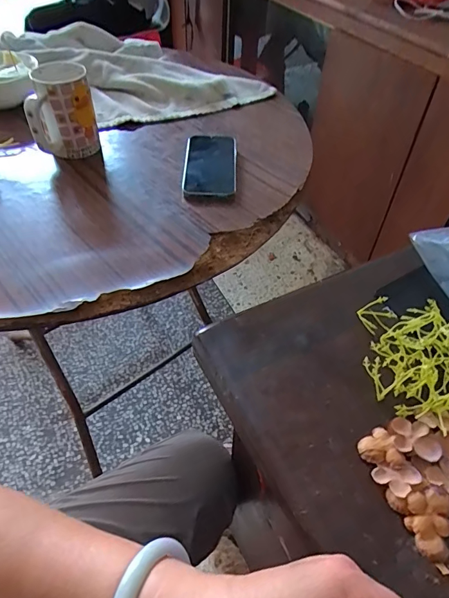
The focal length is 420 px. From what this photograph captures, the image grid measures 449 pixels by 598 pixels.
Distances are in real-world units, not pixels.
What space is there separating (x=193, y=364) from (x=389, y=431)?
3.308ft

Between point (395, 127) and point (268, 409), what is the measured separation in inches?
51.96

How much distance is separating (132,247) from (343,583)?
42.5 cm

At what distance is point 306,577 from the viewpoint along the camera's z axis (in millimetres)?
211

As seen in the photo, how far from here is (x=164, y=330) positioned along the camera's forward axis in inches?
54.94

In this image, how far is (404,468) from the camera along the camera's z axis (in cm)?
31.4

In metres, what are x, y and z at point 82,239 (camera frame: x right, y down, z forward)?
(-0.186, -0.078, 0.544)

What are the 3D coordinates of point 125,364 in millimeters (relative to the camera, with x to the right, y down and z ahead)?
(-307, 202, 1288)

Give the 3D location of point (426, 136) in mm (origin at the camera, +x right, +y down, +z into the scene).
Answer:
(535, -430, 1102)

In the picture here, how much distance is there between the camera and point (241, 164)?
67.4cm

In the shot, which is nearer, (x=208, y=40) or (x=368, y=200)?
(x=368, y=200)

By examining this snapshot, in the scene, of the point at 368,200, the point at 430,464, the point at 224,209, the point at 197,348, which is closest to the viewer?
the point at 430,464

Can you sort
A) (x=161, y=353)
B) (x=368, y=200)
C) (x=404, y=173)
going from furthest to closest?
(x=368, y=200), (x=161, y=353), (x=404, y=173)

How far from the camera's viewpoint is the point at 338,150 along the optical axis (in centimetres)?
157.5

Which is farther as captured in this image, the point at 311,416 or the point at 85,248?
the point at 85,248

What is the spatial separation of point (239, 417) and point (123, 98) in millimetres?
714

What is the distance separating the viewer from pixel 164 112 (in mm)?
794

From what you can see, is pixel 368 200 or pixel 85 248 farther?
pixel 368 200

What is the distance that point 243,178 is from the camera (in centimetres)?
66.2

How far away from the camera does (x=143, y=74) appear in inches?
33.80

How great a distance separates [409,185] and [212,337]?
101.8cm

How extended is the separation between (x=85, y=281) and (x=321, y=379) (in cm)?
29.2

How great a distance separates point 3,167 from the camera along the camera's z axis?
2.255ft
